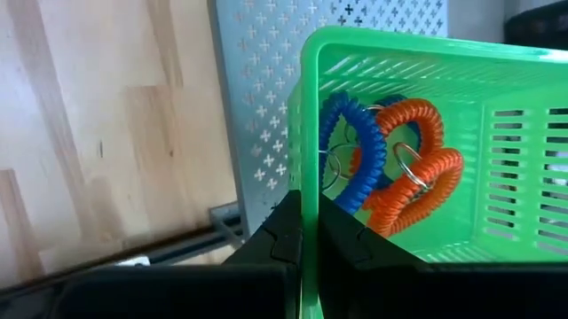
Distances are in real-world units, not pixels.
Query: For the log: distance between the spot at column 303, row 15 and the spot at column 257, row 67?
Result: 5.0 cm
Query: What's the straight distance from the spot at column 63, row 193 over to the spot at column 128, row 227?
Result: 6.1 cm
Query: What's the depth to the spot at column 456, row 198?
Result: 19.7 cm
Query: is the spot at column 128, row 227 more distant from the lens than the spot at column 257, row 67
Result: Yes
